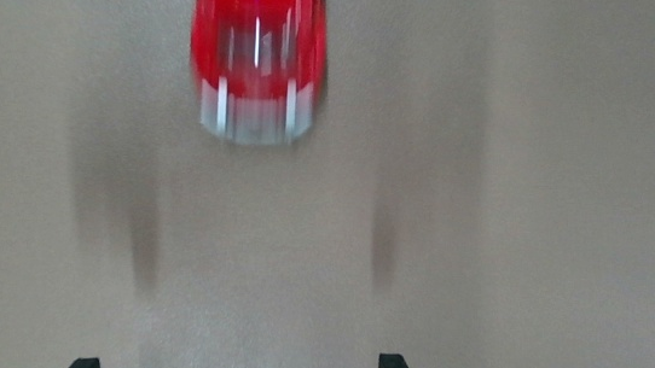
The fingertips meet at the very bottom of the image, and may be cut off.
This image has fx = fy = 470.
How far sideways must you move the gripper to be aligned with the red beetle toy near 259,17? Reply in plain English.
For the red beetle toy near 259,17: 0.6 cm right.
